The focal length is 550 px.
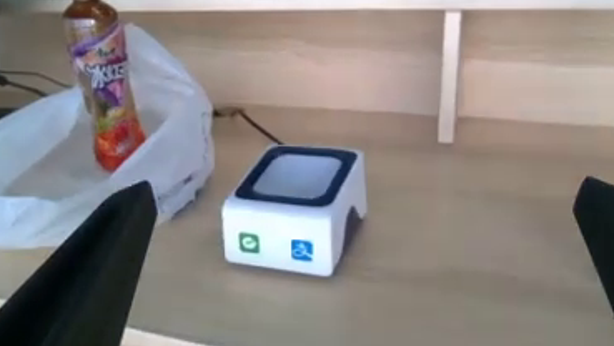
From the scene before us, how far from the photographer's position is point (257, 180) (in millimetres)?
466

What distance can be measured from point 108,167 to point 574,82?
22.23 inches

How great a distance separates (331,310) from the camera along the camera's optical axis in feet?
1.30

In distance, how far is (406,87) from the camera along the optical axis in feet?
2.48

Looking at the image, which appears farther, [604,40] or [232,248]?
[604,40]

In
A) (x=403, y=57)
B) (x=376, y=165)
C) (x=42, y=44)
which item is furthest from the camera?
(x=42, y=44)

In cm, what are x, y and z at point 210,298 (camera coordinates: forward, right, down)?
(41.9, -7.4, 9.7)

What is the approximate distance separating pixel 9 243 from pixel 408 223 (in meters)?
0.33

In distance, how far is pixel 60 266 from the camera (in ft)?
0.30

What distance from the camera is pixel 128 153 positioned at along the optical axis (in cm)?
64.8

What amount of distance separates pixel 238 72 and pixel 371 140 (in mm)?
262

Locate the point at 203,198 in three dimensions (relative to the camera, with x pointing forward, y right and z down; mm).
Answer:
(577, -106, 28)

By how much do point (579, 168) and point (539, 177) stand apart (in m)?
0.05

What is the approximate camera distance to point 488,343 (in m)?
0.35

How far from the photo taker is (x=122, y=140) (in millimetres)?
642

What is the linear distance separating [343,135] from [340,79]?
0.368ft

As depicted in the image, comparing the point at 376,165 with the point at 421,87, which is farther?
the point at 421,87

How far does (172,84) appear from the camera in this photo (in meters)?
0.67

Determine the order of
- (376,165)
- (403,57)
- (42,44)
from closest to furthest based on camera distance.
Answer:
(376,165) < (403,57) < (42,44)

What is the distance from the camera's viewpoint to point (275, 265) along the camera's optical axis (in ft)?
1.41

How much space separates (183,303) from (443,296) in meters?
0.20

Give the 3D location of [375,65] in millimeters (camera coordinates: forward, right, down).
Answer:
(759, 94, -144)

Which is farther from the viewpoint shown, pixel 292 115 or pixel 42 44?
pixel 42 44
